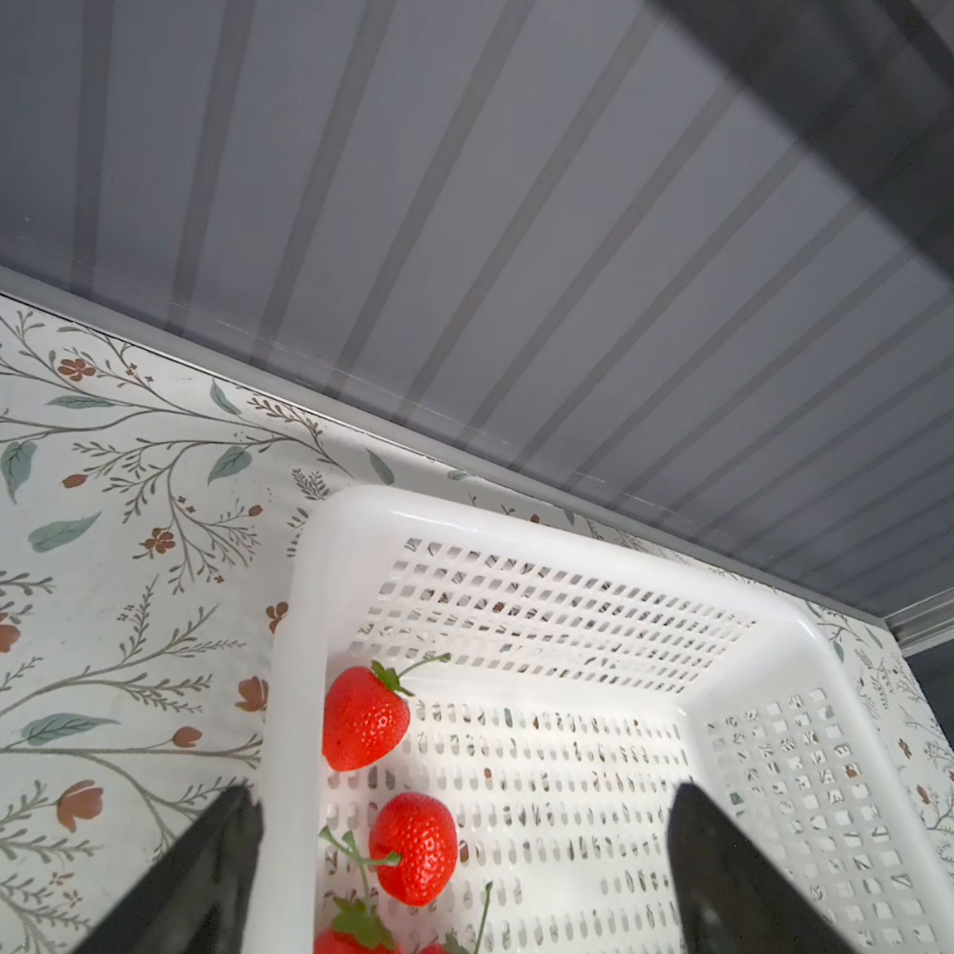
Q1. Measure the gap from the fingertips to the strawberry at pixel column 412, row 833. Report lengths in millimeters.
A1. The gap from the gripper tips to the strawberry at pixel column 412, row 833 is around 161 millimeters.

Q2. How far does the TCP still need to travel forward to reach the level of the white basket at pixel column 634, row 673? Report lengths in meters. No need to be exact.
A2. Projected onto the approach axis, the distance from the fingertips to the white basket at pixel column 634, row 673 comes to 0.21 meters.

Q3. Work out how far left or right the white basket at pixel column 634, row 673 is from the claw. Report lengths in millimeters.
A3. To line the gripper up with the white basket at pixel column 634, row 673, it needs to move 111 millimeters to the right.

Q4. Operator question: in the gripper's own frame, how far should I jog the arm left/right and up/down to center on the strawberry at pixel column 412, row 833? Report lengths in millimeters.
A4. Aligning the claw with the strawberry at pixel column 412, row 833 in the gripper's own frame takes 19 millimeters to the left and 135 millimeters down.

